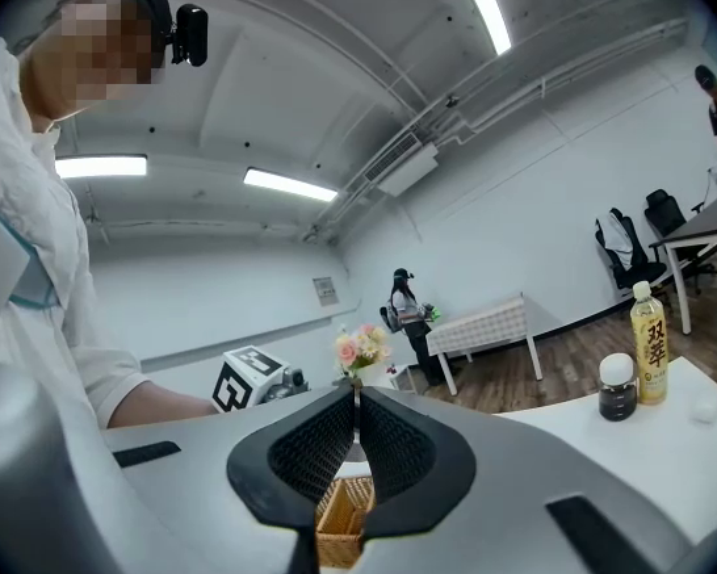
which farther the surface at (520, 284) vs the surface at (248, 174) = The surface at (520, 284)
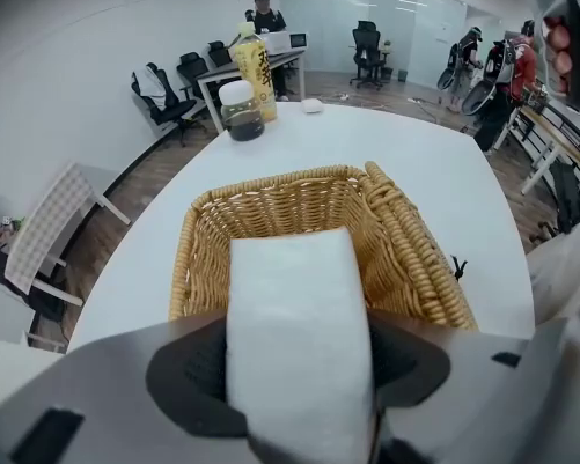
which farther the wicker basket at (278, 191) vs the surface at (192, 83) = The surface at (192, 83)
